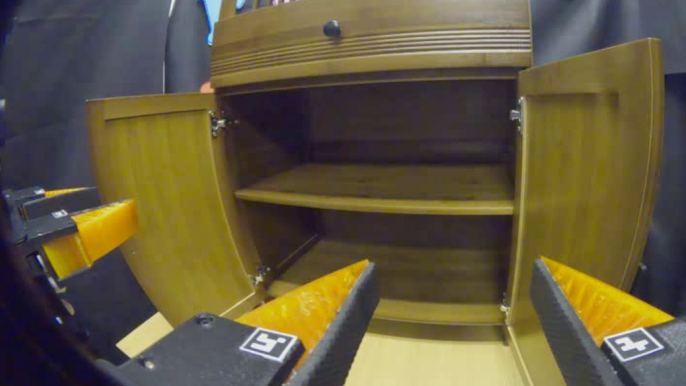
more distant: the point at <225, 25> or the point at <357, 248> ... point at <357, 248>
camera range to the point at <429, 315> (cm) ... 57.6
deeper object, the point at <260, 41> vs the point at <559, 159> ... point at <260, 41>
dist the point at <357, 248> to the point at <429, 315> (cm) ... 36.2
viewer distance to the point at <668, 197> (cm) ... 56.9
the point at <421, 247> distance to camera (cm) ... 85.8
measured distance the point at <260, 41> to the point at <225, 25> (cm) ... 10.3
